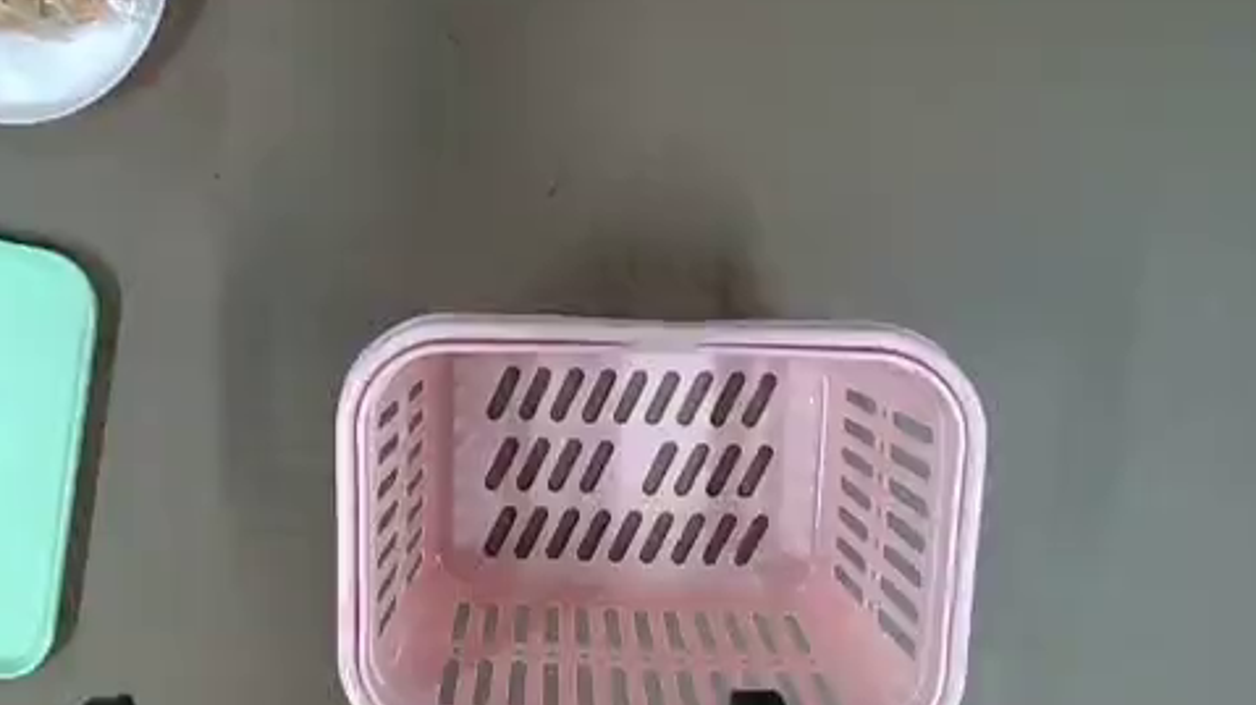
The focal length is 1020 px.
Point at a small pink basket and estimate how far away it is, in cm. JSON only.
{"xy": [609, 525], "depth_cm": 59.2}
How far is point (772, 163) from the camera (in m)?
0.559
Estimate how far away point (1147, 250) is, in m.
0.553
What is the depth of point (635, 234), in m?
0.569
